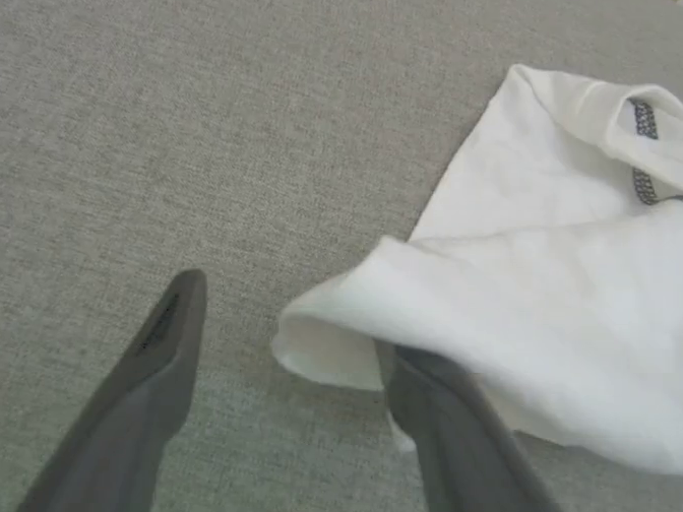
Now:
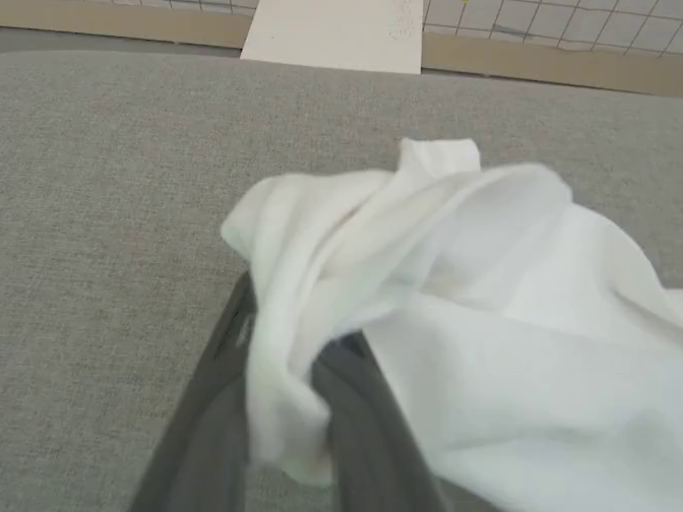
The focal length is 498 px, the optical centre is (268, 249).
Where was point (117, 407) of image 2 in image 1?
out of view
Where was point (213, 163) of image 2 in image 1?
out of view
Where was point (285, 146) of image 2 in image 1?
out of view
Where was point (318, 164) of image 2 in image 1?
out of view
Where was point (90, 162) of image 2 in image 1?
out of view
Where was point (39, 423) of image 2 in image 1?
out of view
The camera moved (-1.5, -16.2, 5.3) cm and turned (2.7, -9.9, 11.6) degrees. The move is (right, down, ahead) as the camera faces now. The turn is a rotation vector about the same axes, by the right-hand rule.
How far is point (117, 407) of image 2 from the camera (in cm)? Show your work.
In image 1: out of view, so can't triangulate
Depth: about 16.8 cm
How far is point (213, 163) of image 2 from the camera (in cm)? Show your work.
In image 1: out of view, so can't triangulate
Depth: about 22.8 cm
